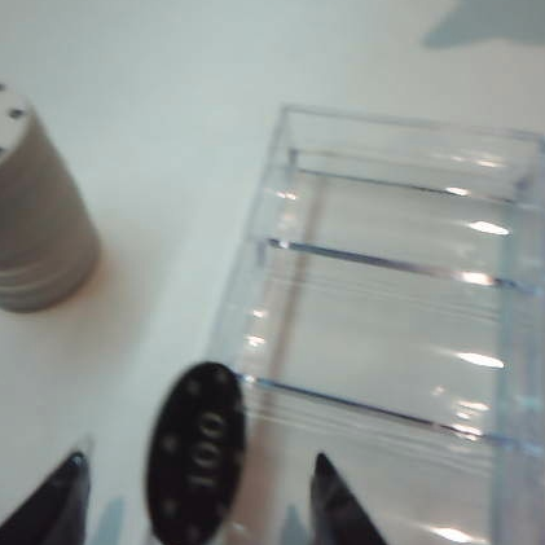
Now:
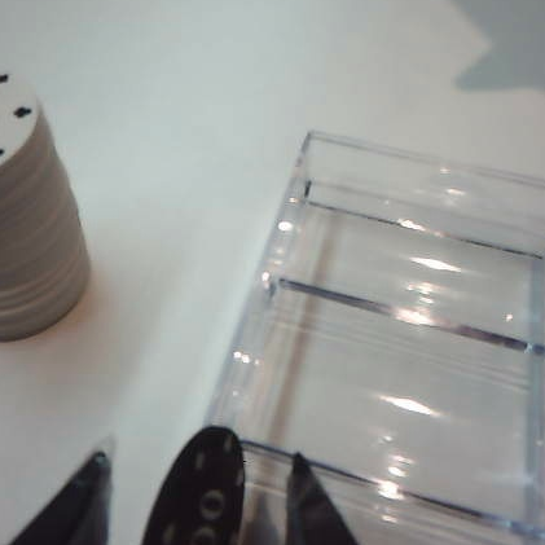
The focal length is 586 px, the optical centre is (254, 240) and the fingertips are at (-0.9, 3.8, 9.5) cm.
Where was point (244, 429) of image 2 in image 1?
[244, 370]
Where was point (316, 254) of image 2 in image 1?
[305, 216]
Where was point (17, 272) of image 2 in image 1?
[30, 252]
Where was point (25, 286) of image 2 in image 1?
[39, 263]
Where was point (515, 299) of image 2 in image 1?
[485, 241]
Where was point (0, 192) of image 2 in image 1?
[5, 184]
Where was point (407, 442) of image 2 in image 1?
[390, 370]
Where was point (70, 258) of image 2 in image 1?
[76, 237]
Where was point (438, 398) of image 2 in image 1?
[418, 333]
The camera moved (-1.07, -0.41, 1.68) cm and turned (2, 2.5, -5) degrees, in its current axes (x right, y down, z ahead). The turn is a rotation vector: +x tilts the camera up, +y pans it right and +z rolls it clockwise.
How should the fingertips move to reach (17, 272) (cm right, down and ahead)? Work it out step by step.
In image 1: (30, 252)
Lens distortion: small
With the camera's turn undone = (30, 252) rotated by (-2, -2.5, 5) degrees = (-1, 252)
Disparity in y = 252 - 272 = -20 px
Pixels from centre = 252 - 240 = 12 px
Depth = (focal length × move down - pixels from centre × move ahead) / disparity = (586 × (-0.41) - 12 × 1.68) / (-20) = (-240.26 - 20.16) / (-20) = -260.42 / (-20) = 13.0 cm
Right of the camera = (x - centre x) × depth / focal length = (17 - 254) × 13.0 / 586 = -5.3 cm
Down from the camera = (y - centre y) × depth / focal length = (272 - 240) × 13.0 / 586 = 0.7 cm
Offset = (right, down, depth) - fingertips = (-5.3, 0.7, 13.0) - (-0.9, 3.8, 9.5) = (-4.4, -3.1, 3.5) cm
Between the fingers? no
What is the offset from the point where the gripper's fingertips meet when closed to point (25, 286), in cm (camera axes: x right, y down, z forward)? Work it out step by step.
In image 1: (39, 263)
Lens distortion: small
With the camera's turn undone = (39, 263) rotated by (-2, -2.5, 5) degrees = (7, 264)
Disparity in y = 264 - 286 = -22 px
Pixels from centre = 264 - 240 = 24 px
Depth = (focal length × move down - pixels from centre × move ahead) / disparity = (586 × (-0.41) - 24 × 1.68) / (-22) = (-240.26 - 40.32) / (-22) = -280.58 / (-22) = 12.8 cm
Right of the camera = (x - centre x) × depth / focal length = (25 - 254) × 12.8 / 586 = -5.0 cm
Down from the camera = (y - centre y) × depth / focal length = (286 - 240) × 12.8 / 586 = 1.0 cm
Offset = (right, down, depth) - fingertips = (-5.0, 1.0, 12.8) - (-0.9, 3.8, 9.5) = (-4.1, -2.8, 3.3) cm
Between the fingers? no
